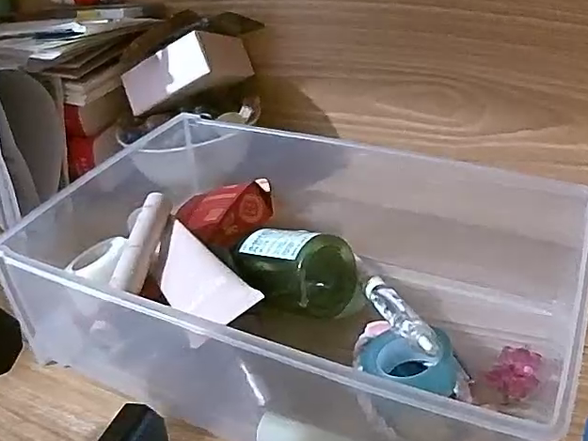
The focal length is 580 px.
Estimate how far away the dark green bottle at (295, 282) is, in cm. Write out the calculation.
Actual size ≈ 3.9 cm
Edges: (293, 311), (301, 230)
Size in pixels = √((301 - 293)² + (311 - 230)²) = 81 px
Distance = focal length × actual size / size in pixels = 580 × 3.9 / 81 = 27.9 cm
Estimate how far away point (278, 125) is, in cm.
45.3
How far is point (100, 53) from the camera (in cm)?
36.5
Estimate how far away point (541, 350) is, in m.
0.290
